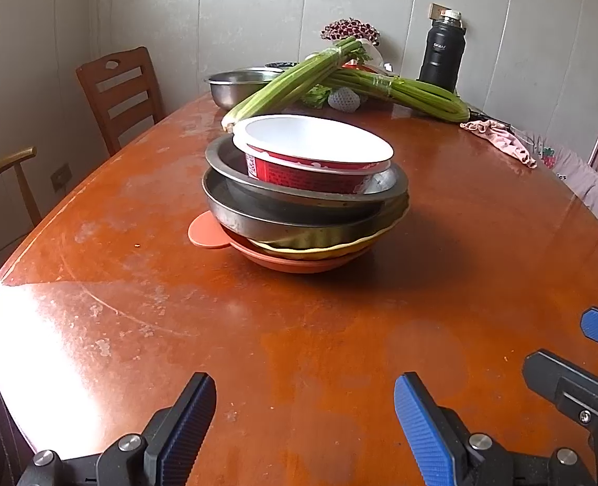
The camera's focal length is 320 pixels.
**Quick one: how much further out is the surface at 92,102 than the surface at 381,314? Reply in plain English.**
Approximately 60.3 centimetres.

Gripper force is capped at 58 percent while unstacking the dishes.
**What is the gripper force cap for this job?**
58 percent

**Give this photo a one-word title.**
Tabletop

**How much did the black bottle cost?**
I can't tell the bottle's price from a photo.

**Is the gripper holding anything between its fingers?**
No, it's empty.

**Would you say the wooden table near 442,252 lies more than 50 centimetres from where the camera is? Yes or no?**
no

